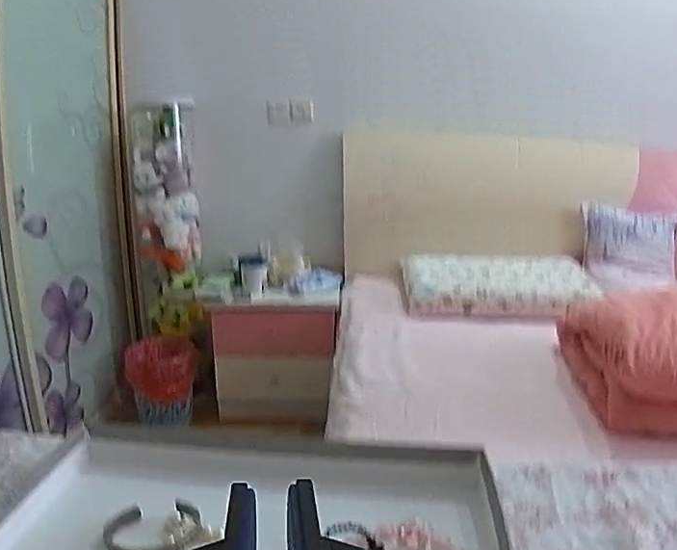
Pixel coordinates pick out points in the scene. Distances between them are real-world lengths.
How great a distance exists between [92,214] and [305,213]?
813 millimetres

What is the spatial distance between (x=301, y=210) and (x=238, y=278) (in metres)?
0.377

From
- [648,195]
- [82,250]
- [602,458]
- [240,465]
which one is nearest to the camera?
[240,465]

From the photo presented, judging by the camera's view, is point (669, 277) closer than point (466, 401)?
No

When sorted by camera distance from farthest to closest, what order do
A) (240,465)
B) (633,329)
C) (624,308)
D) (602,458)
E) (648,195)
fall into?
(648,195)
(624,308)
(633,329)
(602,458)
(240,465)

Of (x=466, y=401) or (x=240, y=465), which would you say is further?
(x=466, y=401)

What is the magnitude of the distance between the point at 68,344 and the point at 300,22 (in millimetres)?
1473

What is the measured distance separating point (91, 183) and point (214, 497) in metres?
1.891

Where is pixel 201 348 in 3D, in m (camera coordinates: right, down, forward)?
(-0.517, 0.274, 2.200)

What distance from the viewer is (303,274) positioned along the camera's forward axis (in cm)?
221.1

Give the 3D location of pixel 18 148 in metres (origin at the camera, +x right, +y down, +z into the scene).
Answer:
(-0.921, -0.397, 1.541)

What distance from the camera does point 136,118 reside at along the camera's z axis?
7.045ft

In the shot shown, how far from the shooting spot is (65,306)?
1.819 m

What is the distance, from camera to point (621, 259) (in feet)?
6.739

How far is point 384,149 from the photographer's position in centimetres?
220.5

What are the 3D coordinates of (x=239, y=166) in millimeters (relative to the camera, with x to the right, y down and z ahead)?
(-382, -433, 2295)

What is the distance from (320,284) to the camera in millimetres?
2157

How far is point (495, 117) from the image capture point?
2.212m

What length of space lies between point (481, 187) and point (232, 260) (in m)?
1.016

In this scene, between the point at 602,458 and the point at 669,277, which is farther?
the point at 669,277

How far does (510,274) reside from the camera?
6.542ft

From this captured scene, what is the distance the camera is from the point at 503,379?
4.618 ft

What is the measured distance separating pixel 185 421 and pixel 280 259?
2.292 ft
